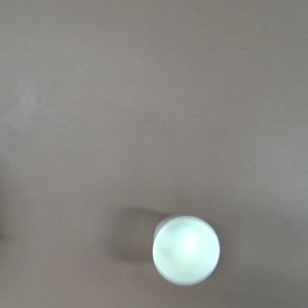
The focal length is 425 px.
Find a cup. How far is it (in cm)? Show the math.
Pixel: (185, 248)
Edge pixels: (186, 215), (186, 285)
Apparent span = 285 - 215 = 70 px
True span ≈ 8.1 cm
Distance = focal length × true span / apparent span = 425 × 8.1 / 70 = 49.2 cm
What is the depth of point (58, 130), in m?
0.560
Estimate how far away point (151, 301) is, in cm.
57.8
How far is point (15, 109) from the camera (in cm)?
55.8
